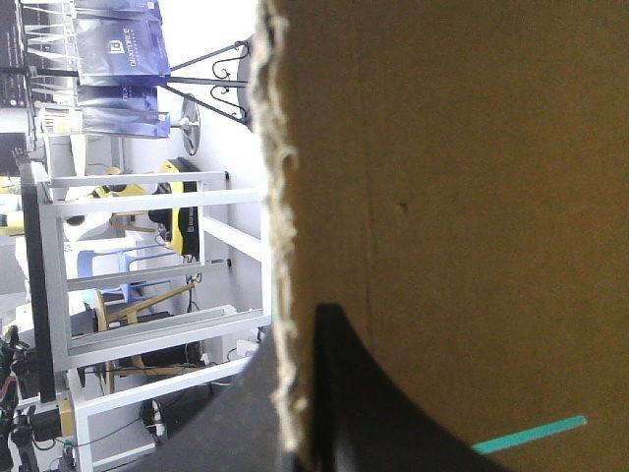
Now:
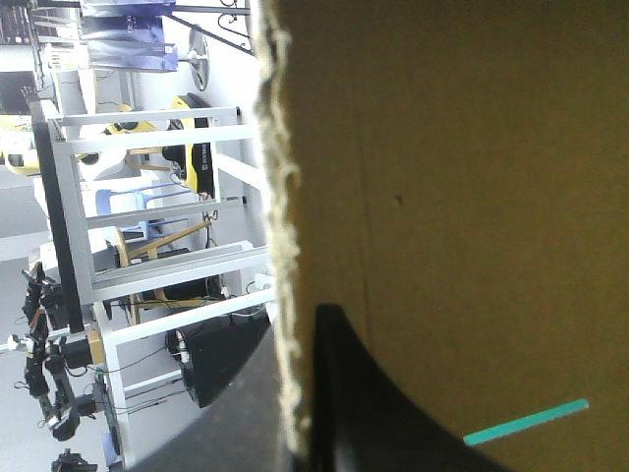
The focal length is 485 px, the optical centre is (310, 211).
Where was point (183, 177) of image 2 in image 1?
[168, 239]
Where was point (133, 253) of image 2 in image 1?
[112, 316]
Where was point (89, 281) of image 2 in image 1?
[65, 347]
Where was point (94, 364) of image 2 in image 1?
[63, 436]
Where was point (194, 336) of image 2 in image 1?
[170, 407]
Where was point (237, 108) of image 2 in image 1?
[225, 173]
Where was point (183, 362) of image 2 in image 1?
[157, 434]
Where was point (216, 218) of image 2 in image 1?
[200, 281]
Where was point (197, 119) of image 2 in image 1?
[185, 183]
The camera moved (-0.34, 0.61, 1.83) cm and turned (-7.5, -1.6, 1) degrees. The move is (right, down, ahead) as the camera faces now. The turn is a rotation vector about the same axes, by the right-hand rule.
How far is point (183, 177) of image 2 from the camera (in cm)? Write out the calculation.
Match in image 1: (168, 239)
Lens distortion: small
Corrected for the turn = (168, 239) rotated by (7.5, 1.6, -1) degrees = (182, 178)
Shift in x = 182 - 183 = -1 px, too small to triangulate
Depth by eye ≈ 381.4 cm
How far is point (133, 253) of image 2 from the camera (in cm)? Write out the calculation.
Match in image 1: (112, 316)
Lens distortion: small
Corrected for the turn = (112, 316) rotated by (7.5, 1.6, -1) degrees = (133, 253)
Shift in x = 133 - 133 = 0 px, too small to triangulate
Depth by eye ≈ 342.5 cm
